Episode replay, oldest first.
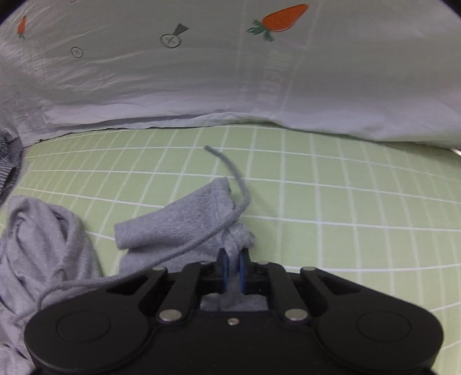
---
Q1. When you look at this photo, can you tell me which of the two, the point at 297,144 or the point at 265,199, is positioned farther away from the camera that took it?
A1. the point at 297,144

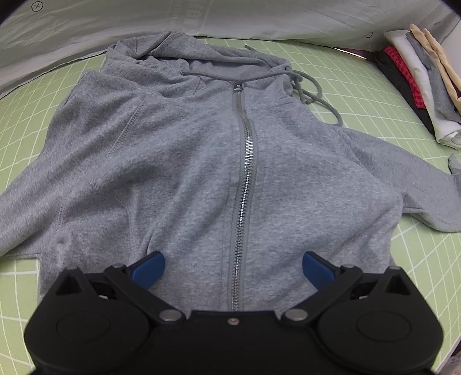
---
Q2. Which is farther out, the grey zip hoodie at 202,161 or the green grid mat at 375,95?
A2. the green grid mat

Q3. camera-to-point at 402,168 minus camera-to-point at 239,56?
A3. -4.3 cm

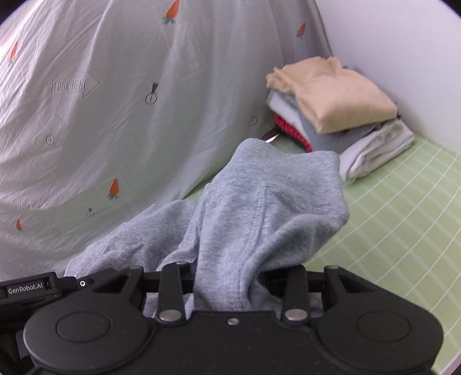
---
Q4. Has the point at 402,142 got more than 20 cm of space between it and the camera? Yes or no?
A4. yes

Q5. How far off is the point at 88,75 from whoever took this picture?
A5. 33.3 cm

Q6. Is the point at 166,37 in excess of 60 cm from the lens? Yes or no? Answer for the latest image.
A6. no

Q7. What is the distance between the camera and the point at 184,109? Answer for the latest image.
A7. 47.3 cm

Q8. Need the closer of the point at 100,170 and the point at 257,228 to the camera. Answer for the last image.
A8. the point at 257,228

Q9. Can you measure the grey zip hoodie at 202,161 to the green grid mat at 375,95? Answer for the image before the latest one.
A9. 41.0 cm

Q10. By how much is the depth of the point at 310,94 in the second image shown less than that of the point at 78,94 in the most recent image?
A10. 7.4 cm

